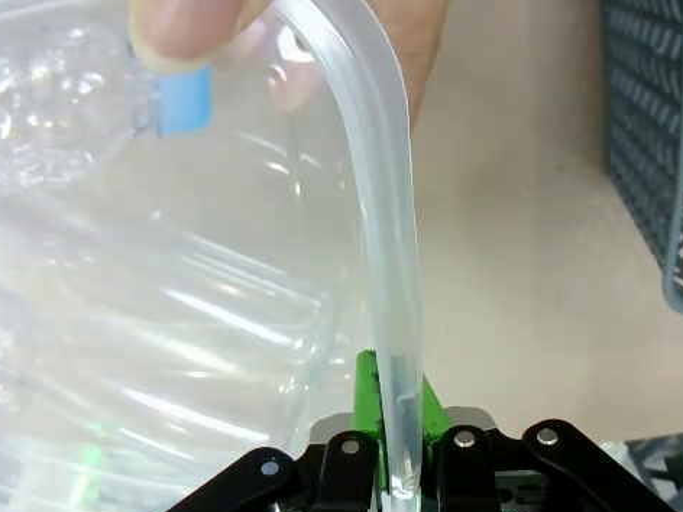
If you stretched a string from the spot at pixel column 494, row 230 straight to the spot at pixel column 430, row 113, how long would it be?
0.092 metres

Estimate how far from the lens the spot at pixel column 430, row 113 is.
0.306 metres

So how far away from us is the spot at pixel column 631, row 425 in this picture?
0.436 metres

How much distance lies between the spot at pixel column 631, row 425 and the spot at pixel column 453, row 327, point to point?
0.229 metres

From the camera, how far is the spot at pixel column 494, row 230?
0.343 metres

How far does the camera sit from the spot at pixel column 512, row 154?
0.313 metres

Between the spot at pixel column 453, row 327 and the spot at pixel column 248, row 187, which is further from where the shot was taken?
The spot at pixel column 453, row 327

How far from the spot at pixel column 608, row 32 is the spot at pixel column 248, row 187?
0.227 metres

